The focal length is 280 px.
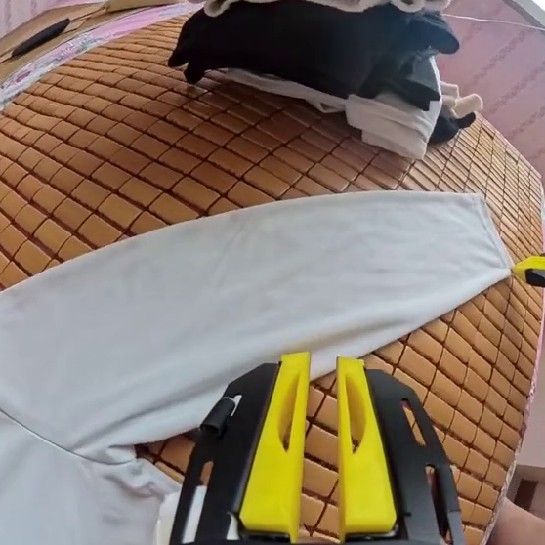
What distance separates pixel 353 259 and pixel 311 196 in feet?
0.273

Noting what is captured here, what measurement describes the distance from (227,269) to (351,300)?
0.395ft

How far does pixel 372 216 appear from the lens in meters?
0.306

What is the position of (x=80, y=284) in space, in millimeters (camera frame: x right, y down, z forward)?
(-172, -1, 221)

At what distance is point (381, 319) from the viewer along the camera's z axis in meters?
0.256

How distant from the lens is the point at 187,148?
303mm

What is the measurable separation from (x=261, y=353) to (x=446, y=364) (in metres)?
0.197

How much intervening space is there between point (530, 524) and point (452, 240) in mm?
439

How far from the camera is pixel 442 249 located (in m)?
0.306

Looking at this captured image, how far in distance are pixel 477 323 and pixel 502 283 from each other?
0.104 meters

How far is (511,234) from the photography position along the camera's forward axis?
0.373 metres

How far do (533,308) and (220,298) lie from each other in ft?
1.509

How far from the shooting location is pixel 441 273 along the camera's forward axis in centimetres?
28.9

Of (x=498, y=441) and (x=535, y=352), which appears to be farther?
(x=535, y=352)

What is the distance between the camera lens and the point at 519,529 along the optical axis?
0.515 ft

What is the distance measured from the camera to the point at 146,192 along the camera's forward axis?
0.888 feet

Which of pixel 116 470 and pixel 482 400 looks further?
pixel 482 400

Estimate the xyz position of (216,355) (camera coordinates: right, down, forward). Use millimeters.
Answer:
(-47, 64, 216)

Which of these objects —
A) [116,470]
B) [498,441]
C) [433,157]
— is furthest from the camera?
[433,157]

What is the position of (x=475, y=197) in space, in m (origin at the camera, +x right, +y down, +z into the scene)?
(0.314, -0.145, 0.373)

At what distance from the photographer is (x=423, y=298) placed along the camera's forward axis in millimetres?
272

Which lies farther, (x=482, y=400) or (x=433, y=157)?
(x=433, y=157)

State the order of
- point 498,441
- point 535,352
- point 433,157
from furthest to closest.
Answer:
point 433,157, point 535,352, point 498,441
